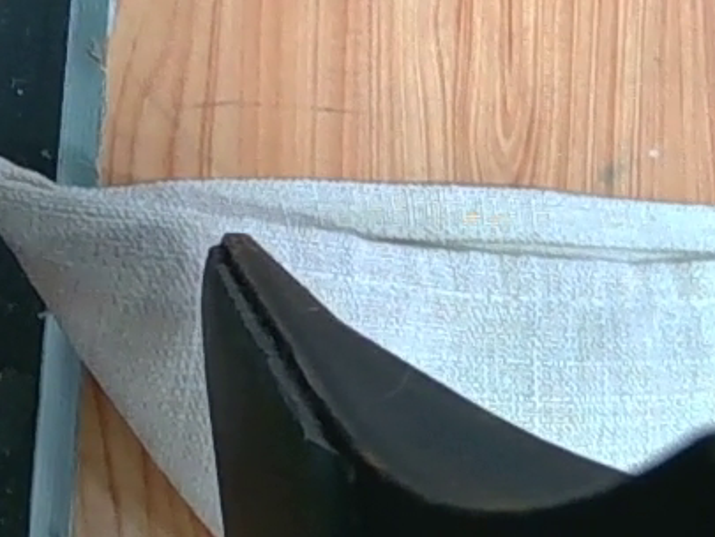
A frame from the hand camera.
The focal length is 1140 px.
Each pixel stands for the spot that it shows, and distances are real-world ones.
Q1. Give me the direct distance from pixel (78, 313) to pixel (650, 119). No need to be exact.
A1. Roughly 0.14 m

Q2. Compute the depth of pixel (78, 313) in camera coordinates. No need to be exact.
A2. Roughly 0.16 m

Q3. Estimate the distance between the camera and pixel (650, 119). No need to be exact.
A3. Roughly 0.25 m

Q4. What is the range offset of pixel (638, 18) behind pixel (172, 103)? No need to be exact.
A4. Roughly 0.07 m

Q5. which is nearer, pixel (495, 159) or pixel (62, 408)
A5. Pixel (62, 408)

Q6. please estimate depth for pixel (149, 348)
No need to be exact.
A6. Roughly 0.17 m

